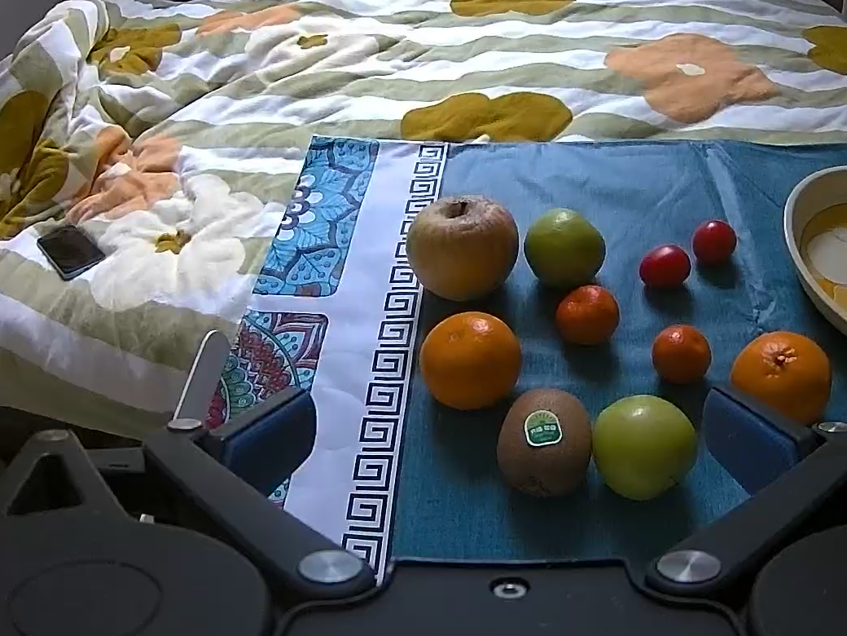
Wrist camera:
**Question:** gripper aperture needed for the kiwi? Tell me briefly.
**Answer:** The real width of the kiwi is roughly 0.05 meters.

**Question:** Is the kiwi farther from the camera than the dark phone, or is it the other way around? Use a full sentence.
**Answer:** Of the kiwi and the dark phone, the one with the larger depth is the dark phone.

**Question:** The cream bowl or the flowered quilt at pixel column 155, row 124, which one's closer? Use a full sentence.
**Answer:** Comparing the flowered quilt and the cream bowl, the smaller distance from the camera belongs to the cream bowl.

